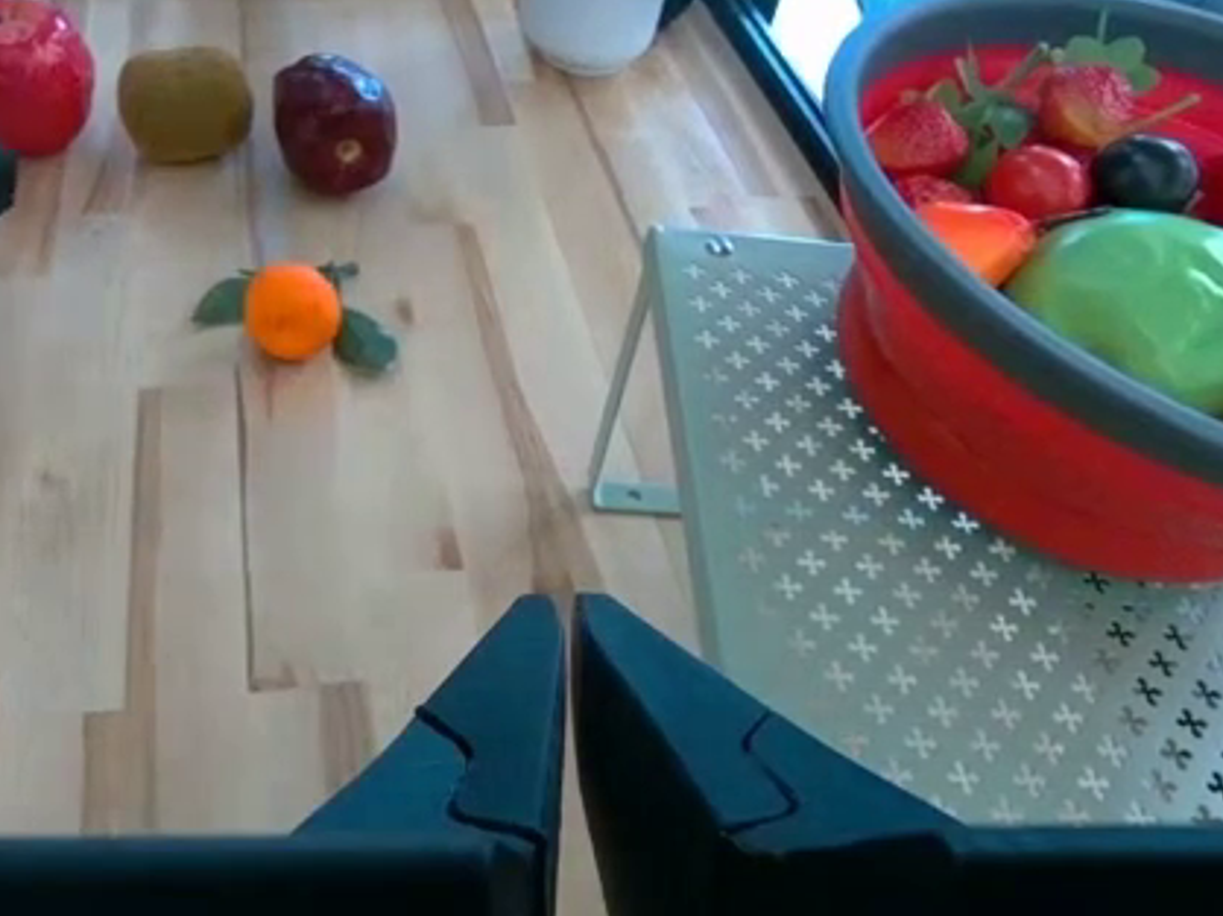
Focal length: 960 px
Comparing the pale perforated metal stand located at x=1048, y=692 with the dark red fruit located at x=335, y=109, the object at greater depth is the dark red fruit.
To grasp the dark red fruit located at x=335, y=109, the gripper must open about 6.2 cm.
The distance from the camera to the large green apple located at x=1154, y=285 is 21.0 cm.
